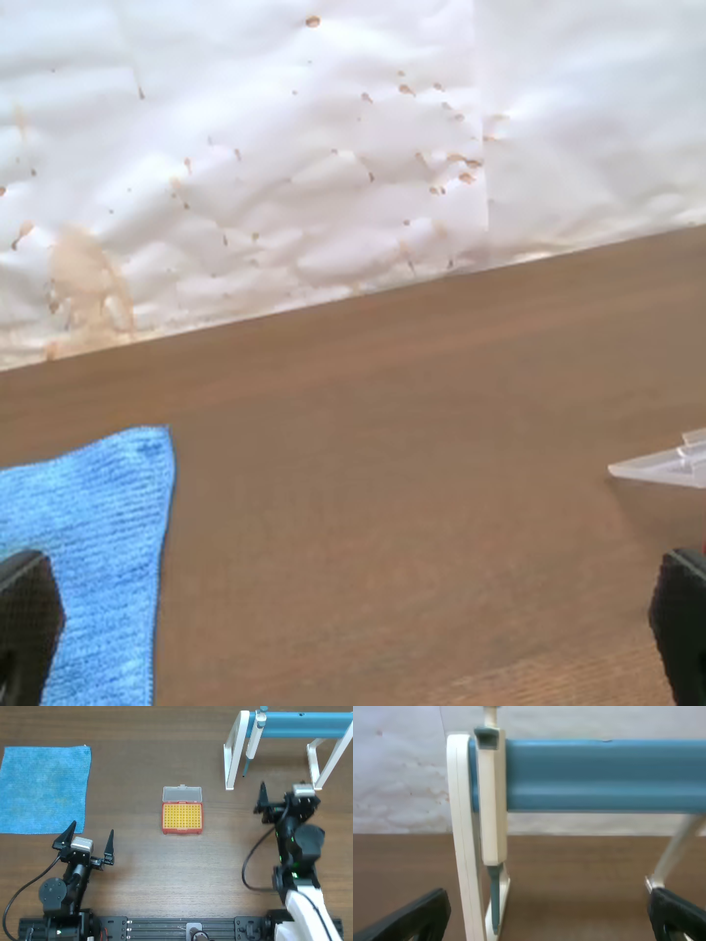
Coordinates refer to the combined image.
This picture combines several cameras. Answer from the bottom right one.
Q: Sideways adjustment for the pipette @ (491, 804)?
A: Something like 5.6 cm left.
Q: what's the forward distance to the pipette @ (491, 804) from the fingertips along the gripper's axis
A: The pipette @ (491, 804): 11.0 cm.
